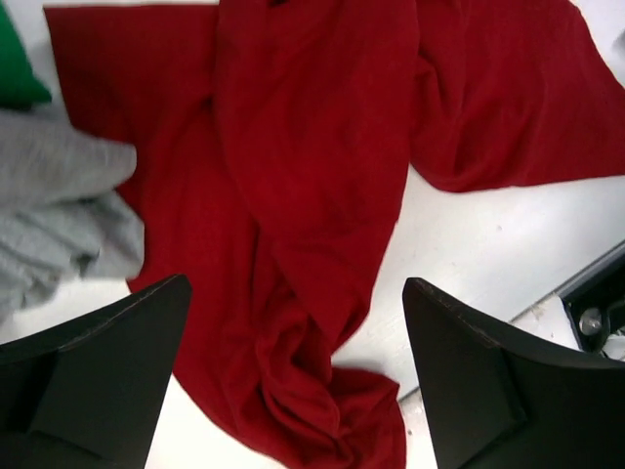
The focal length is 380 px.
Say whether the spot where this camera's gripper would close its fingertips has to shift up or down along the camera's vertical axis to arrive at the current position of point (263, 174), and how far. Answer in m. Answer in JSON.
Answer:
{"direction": "up", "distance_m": 0.063}

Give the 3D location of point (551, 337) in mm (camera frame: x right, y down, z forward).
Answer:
(248, 99, 385)

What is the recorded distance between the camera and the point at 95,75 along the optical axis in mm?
230

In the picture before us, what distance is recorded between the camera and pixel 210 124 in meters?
0.251

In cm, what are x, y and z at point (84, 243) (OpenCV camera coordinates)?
(-14.2, 0.2, 23.9)

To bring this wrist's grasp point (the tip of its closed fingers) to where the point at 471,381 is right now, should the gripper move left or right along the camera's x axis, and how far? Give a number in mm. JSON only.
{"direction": "right", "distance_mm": 42}

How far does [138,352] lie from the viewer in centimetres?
10.8

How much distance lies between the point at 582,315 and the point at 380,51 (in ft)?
1.071

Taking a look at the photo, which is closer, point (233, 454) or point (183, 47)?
point (183, 47)

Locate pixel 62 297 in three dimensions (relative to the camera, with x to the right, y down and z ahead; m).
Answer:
(-0.172, 0.040, 0.263)

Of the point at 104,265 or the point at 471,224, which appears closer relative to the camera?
the point at 104,265

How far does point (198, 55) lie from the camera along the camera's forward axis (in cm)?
24.3

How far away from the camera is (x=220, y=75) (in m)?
0.248

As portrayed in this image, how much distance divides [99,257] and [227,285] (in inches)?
3.30

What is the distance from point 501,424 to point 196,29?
263mm

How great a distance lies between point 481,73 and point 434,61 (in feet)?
0.181

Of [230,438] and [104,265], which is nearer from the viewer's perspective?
[104,265]

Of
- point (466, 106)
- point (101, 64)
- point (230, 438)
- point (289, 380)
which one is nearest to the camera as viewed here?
point (101, 64)

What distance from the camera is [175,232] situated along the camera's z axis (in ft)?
0.822

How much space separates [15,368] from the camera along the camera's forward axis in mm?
64

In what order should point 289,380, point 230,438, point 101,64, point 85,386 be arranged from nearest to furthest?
point 85,386 → point 101,64 → point 289,380 → point 230,438

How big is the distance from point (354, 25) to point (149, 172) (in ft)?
0.553

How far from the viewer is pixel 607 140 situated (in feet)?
1.149

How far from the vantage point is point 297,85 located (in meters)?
0.262

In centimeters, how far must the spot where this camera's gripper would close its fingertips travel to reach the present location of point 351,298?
14.1

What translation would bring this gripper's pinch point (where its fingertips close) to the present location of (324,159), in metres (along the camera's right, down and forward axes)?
(0.016, -0.071, 0.108)

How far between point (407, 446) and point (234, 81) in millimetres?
356
